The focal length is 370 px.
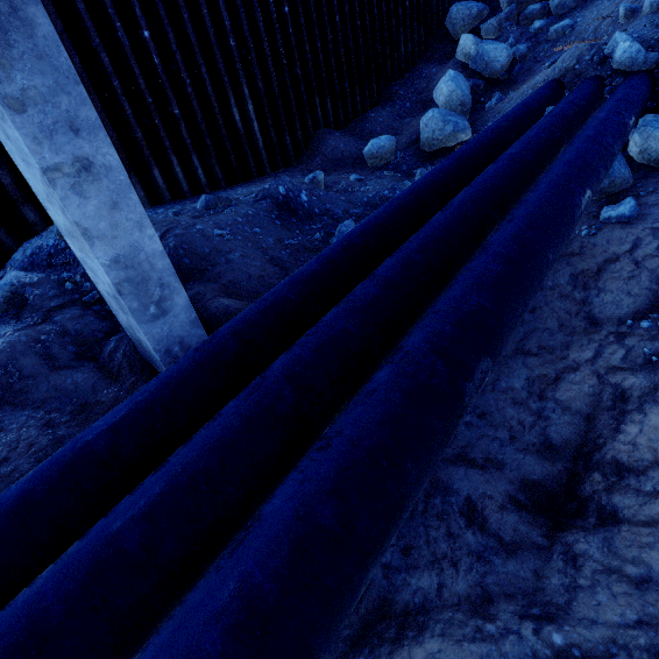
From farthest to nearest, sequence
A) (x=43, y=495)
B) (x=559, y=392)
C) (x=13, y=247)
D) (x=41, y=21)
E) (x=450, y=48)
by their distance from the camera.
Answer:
(x=450, y=48)
(x=13, y=247)
(x=559, y=392)
(x=41, y=21)
(x=43, y=495)

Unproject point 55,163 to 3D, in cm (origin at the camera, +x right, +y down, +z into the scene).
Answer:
(-216, -131, 283)

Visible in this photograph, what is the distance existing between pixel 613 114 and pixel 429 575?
7.19m

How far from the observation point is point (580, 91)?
25.4 feet

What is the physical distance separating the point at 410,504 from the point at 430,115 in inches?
413

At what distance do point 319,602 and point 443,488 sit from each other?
8.21ft

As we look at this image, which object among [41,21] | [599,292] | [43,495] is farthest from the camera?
[599,292]

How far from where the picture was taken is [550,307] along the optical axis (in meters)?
5.43

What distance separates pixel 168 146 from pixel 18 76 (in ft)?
18.7

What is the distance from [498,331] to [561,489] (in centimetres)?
233

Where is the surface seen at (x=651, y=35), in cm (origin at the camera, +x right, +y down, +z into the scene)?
(706, -648, 850)

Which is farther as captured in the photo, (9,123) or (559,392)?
(559,392)

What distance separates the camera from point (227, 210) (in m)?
6.41

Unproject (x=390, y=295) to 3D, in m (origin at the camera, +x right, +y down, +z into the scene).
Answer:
(0.54, -0.31, 3.39)

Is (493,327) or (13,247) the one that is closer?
(493,327)

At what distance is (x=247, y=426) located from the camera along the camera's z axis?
2.44 m

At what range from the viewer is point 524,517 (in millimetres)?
3779

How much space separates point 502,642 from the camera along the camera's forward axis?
111 inches

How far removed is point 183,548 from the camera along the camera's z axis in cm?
204

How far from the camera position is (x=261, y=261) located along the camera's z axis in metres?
5.91

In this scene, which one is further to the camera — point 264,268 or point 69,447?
point 264,268

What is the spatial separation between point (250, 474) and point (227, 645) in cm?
90

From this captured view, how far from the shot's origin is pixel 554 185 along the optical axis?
4.41 m
